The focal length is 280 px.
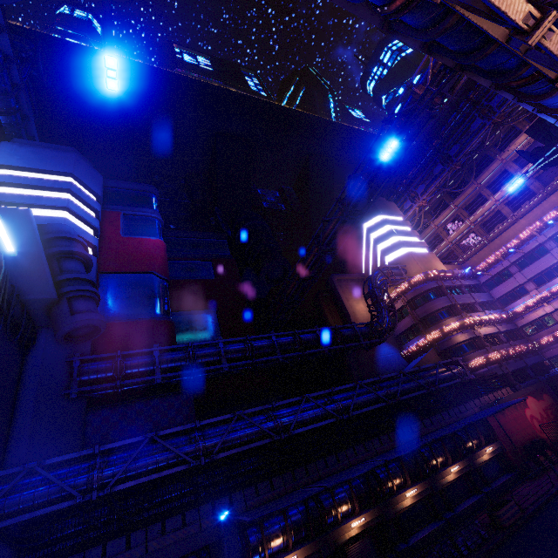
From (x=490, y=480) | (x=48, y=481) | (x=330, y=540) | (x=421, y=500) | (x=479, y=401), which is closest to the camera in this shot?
(x=48, y=481)

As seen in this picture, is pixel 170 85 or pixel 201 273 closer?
pixel 201 273

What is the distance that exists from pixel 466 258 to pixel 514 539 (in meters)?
45.5

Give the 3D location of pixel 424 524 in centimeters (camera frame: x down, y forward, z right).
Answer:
(1713, 1947, 1013)

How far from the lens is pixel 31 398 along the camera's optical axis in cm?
1614

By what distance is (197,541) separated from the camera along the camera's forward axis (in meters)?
14.3

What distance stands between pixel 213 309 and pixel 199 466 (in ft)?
73.4

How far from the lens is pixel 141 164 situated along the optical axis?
63.7 m

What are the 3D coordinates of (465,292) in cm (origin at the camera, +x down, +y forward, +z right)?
(197, 4072, 2717)

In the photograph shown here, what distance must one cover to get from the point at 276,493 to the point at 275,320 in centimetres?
2380

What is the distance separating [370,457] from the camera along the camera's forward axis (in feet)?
66.5

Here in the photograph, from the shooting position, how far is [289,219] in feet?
245

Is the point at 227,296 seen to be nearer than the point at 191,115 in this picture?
Yes

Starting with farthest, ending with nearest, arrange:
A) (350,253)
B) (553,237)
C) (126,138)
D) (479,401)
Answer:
(126,138) → (350,253) → (553,237) → (479,401)

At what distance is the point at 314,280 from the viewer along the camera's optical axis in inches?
1328

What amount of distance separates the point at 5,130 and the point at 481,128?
208ft

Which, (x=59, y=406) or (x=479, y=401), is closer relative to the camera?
(x=59, y=406)

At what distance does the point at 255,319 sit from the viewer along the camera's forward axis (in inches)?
2232

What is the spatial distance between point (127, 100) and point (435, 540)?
73.8 m

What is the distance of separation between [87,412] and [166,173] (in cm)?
6116

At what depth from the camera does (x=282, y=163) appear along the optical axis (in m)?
74.6

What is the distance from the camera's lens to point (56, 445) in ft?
53.0

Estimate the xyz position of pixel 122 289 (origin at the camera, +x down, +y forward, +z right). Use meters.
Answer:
(0.94, 26.03, -14.60)
